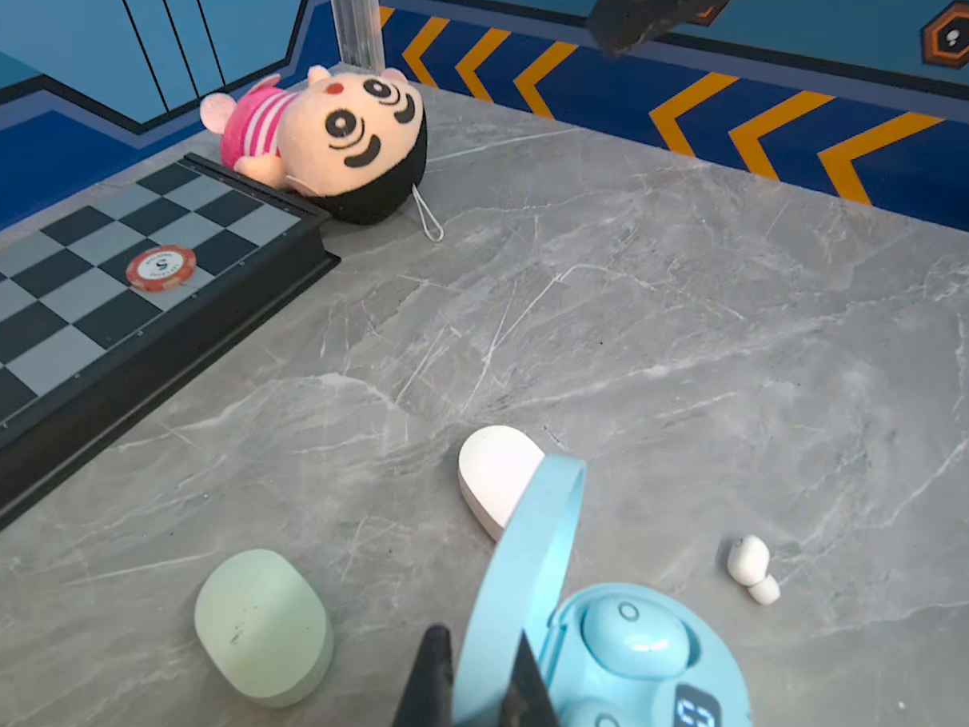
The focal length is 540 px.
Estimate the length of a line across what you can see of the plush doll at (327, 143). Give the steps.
True span ≈ 16.9 cm
Edge pixels: (221, 140), (426, 147)
Span in the image = √((426 - 221)² + (147 - 140)²) = 205 px
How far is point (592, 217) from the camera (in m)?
0.44
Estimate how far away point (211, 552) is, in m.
0.26
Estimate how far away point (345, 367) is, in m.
0.33
